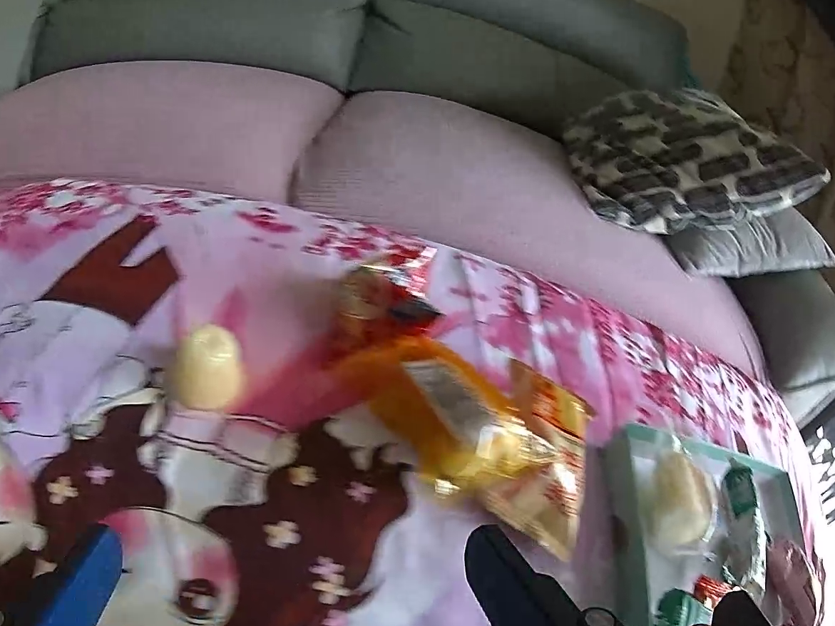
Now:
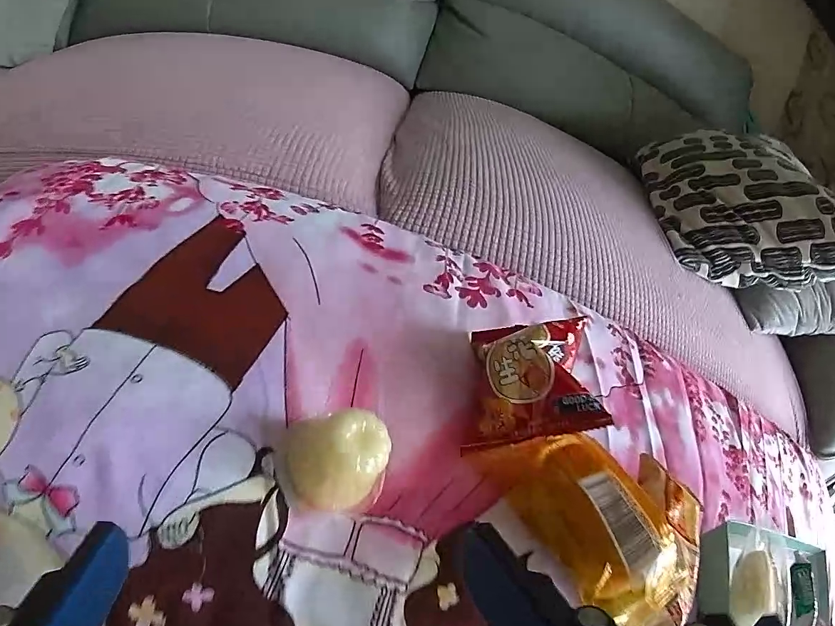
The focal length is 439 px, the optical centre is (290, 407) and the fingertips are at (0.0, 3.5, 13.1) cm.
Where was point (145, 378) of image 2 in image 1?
[73, 328]
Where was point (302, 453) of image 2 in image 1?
[175, 364]
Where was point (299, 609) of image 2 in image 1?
[174, 482]
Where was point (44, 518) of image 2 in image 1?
out of view
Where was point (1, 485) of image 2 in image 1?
out of view
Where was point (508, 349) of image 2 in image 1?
[349, 276]
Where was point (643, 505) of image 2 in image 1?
[480, 385]
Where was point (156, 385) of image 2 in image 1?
[80, 331]
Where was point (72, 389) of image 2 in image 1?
[22, 340]
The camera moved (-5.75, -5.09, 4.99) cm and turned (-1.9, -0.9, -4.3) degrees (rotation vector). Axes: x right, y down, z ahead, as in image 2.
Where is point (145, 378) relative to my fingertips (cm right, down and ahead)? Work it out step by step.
Match in image 1: (73, 328)
Lens distortion: too large to triangulate
Depth by eye: about 18.3 cm
Right of the camera: about -6.3 cm
Down from the camera: about -1.3 cm
From the fingertips = (right, down, depth) - fingertips = (-6.3, -1.3, 18.3) - (0.0, 3.5, 13.1) = (-6.3, -4.8, 5.2) cm
Between the fingers? no
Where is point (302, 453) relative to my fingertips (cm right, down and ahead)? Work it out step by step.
Match in image 1: (175, 364)
Lens distortion: small
With the camera's turn undone = (175, 364) rotated by (1.9, 0.9, 4.3) degrees = (186, 341)
Shift in x = 186 - 302 = -116 px
Pixels from centre = 186 - 290 = -104 px
Depth = (focal length * move right - pixels from centre * move ahead) / shift = (439 * (-5.75) - (-104) * 4.99) / (-116) = (-2524.25 - (-518.96)) / (-116) = -2005.29 / (-116) = 17.3 cm
Right of the camera = (x - centre x) * depth / focal length = (302 - 290) * 17.3 / 439 = 0.5 cm
Down from the camera = (y - centre y) * depth / focal length = (453 - 407) * 17.3 / 439 = 1.8 cm
From the fingertips = (right, down, depth) - fingertips = (0.5, 1.8, 17.3) - (0.0, 3.5, 13.1) = (0.5, -1.7, 4.2) cm
Between the fingers? no
